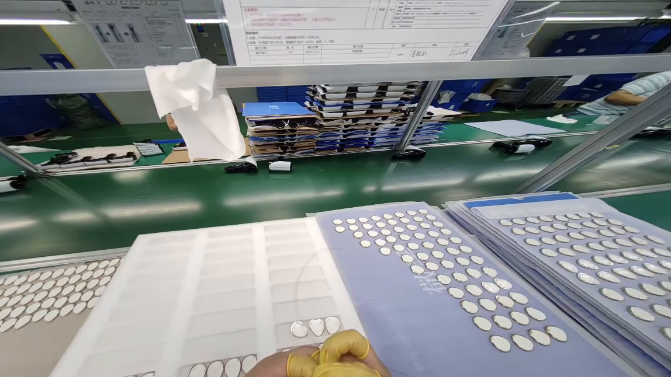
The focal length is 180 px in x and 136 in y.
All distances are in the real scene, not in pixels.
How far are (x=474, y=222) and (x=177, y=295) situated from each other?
2.682 feet

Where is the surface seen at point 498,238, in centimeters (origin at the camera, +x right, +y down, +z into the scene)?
(43.2, 18.3, 62.4)

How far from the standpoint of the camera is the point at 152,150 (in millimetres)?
881

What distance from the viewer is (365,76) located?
0.901 m

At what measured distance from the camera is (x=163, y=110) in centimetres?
17.5

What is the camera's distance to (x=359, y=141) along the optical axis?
1169 mm

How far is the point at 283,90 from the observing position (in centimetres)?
328.9

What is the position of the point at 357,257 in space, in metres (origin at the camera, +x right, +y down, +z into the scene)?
(0.051, 0.233, 0.491)

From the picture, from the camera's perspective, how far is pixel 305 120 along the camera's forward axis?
3.207ft

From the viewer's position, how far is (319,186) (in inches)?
59.03

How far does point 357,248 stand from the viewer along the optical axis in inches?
20.33

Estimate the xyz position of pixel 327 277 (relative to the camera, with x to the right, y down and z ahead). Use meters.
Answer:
(-0.019, 0.257, 0.405)

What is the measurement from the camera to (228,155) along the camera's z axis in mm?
250

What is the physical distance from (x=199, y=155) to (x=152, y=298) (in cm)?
39.1
